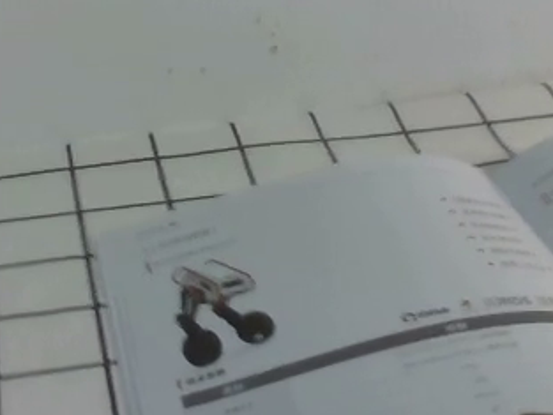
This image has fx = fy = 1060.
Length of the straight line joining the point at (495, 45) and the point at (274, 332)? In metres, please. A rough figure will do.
Around 0.27m, point to point.
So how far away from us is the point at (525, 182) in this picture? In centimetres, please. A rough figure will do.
Close to 56cm.
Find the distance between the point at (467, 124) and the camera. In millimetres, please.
Roughly 632mm from the viewpoint.
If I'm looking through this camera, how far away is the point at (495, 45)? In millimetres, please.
644mm or so.
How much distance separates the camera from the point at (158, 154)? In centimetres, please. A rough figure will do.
It's roughly 60cm from the lens.
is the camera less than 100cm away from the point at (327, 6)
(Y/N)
Y
